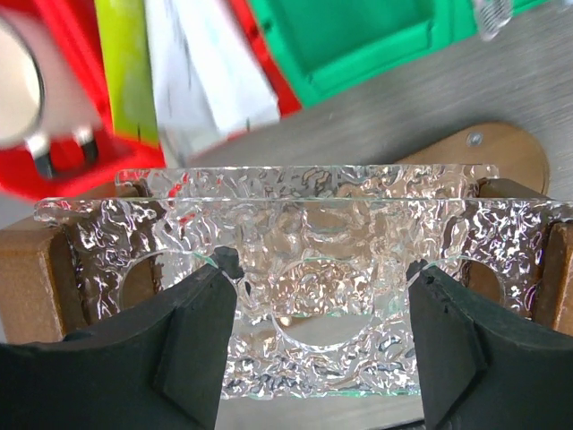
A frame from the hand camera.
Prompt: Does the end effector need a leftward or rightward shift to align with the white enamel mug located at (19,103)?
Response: left

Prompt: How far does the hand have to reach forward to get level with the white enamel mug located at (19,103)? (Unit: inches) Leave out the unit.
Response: 5.4

